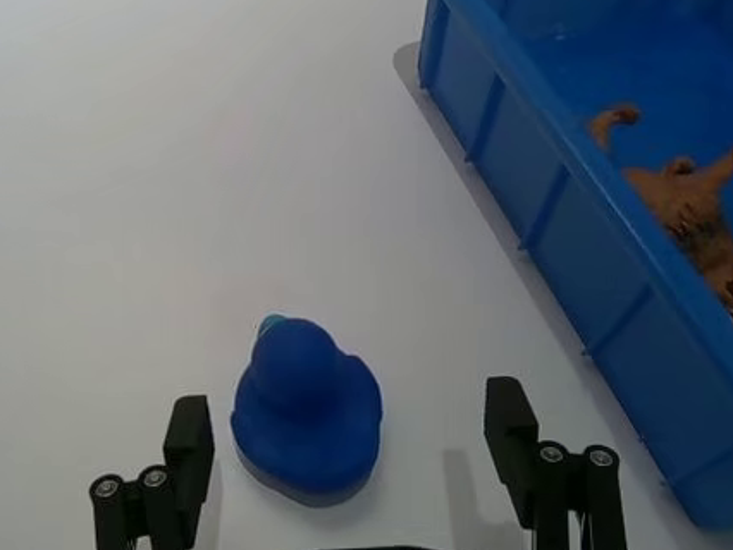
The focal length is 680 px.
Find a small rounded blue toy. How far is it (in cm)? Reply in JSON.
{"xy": [308, 409], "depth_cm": 19.1}
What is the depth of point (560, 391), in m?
0.23
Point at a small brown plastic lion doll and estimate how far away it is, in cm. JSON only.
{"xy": [680, 191], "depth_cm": 24.0}
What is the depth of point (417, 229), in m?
0.27
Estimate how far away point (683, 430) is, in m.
0.20
